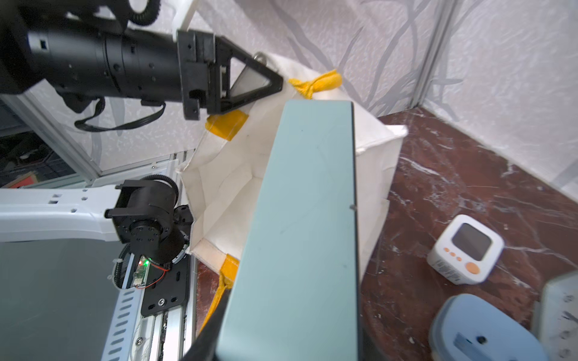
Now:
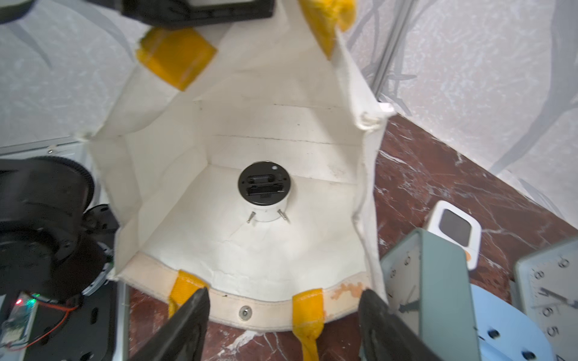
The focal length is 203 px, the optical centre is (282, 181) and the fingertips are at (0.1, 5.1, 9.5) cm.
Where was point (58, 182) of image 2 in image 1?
[162, 193]
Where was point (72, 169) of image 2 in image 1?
[167, 183]
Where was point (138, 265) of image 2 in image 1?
[202, 247]
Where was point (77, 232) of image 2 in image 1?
[171, 222]
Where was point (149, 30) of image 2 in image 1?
[210, 115]
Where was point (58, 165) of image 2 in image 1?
[161, 182]
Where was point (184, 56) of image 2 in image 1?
[230, 122]
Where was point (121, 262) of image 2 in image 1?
[193, 243]
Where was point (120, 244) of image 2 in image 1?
[193, 232]
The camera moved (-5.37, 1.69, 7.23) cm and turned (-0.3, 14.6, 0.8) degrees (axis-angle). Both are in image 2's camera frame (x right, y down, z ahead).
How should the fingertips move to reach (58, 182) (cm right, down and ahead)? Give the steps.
Same point in image 1: (162, 193)
Lens distortion: small
Without the rotation = (162, 193) rotated by (0.3, -14.6, -0.8) degrees = (78, 197)
Parallax in x = 78 - 58 = 20 px
Pixels from centre = 78 - 282 = -204 px
Depth = (focal length · move right - pixels from centre · move ahead) / parallax = (203 · (-5.37) - (-204) · 7.23) / 20 = (-1090.11 - (-1474.92)) / 20 = 384.81 / 20 = 19.2 cm
Right of the camera = (x - centre x) · depth / focal length = (58 - 282) · 19.2 / 203 = -21.2 cm
Down from the camera = (y - centre y) · depth / focal length = (182 - 181) · 19.2 / 203 = 0.1 cm
Offset = (right, down, depth) - fingertips = (-21.2, 0.1, 19.2) - (0.1, 5.1, 9.5) = (-21.3, -5.0, 9.7) cm
Between the fingers? no
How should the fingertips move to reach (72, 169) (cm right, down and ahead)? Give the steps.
Same point in image 1: (167, 183)
Lens distortion: small, but non-square pixels can throw off triangulation
Depth by eye ≈ 20.4 cm
Right of the camera ≈ -21.3 cm
Down from the camera ≈ -1.2 cm
Offset = (right, down, depth) - fingertips = (-21.3, -1.2, 20.4) - (0.1, 5.1, 9.5) = (-21.4, -6.3, 10.9) cm
Between the fingers? no
